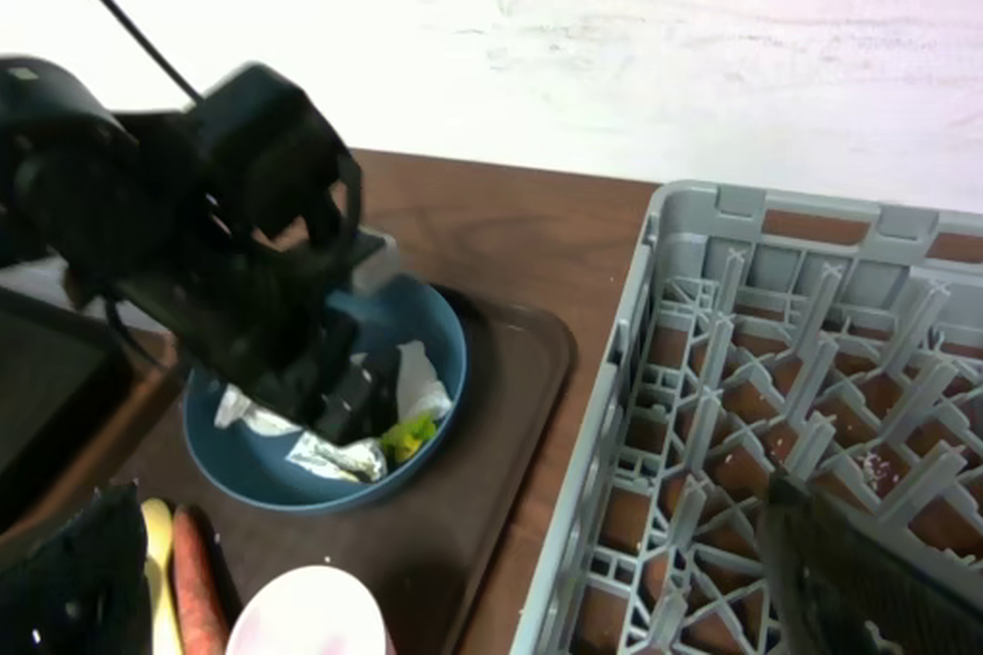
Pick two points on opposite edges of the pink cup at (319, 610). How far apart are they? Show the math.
Physical size ≈ 6.6 cm
Edges: (245, 610), (378, 610)
Size in the image = 378 − 245 = 133 px
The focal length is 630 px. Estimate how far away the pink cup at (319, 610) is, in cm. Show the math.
Distance = focal length × physical size / size in the image = 630 × 6.6 / 133 = 31.3 cm
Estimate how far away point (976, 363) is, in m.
0.394
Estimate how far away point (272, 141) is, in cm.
28.7
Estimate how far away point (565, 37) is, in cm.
50.8
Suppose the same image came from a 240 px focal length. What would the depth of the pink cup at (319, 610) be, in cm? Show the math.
Distance = focal length × physical size / size in the image = 240 × 6.6 / 133 = 11.9 cm
